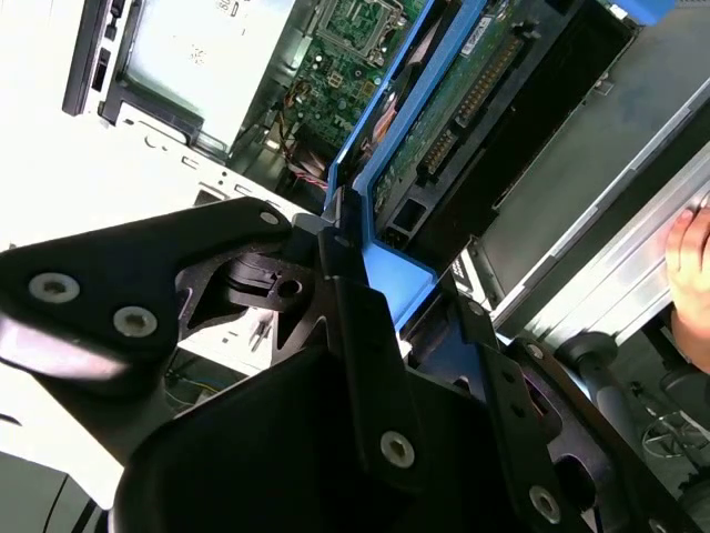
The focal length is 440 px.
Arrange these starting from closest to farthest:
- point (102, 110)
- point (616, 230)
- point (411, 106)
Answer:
point (411, 106)
point (102, 110)
point (616, 230)

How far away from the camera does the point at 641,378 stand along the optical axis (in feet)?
5.488

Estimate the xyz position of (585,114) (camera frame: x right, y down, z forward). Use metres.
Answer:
(0.211, -0.136, 0.397)

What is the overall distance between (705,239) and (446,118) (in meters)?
0.469

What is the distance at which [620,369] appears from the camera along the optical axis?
1.654 metres

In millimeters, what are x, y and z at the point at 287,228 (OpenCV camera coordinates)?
(-17, -9, 111)

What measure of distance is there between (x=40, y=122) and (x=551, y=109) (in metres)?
0.511

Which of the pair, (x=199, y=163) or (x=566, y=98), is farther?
(x=199, y=163)

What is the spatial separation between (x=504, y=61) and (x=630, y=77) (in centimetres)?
33.2

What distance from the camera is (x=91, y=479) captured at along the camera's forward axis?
6.6cm

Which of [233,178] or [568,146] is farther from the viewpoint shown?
[568,146]

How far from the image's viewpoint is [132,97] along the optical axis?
271 mm

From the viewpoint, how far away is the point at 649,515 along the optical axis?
83mm

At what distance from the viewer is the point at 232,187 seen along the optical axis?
29.3 cm

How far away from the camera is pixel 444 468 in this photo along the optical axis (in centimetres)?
7.4

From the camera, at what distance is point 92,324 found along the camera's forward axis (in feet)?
0.209

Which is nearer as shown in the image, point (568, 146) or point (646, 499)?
point (646, 499)

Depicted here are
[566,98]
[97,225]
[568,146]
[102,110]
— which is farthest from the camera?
[97,225]

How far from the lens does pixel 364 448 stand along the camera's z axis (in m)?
0.063

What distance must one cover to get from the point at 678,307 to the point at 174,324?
592mm

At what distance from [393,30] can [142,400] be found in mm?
387

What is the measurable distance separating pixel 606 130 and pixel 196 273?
376 mm

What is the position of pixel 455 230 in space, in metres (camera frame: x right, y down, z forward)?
(0.031, -0.010, 0.134)
